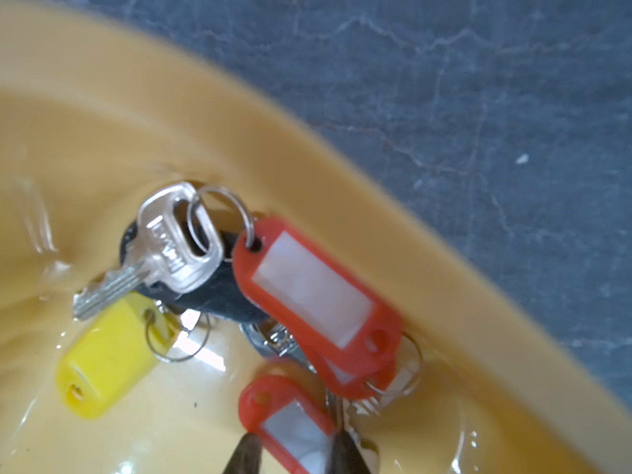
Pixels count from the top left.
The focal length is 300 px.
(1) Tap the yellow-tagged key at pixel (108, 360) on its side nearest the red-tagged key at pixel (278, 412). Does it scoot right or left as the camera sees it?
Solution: left
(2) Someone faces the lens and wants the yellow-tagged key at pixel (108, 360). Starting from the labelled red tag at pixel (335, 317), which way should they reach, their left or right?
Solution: right
